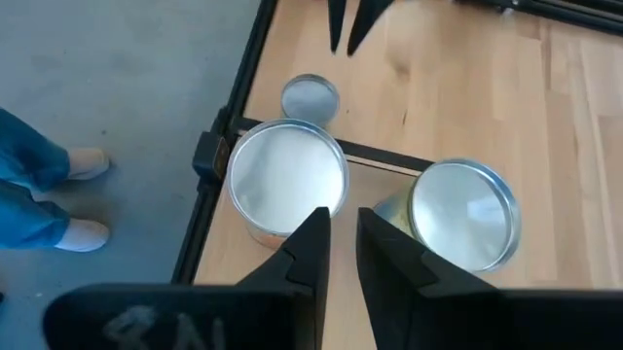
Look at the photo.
Question: The can seen at 288,165, relative to the gripper: left side or right side?
Answer: left

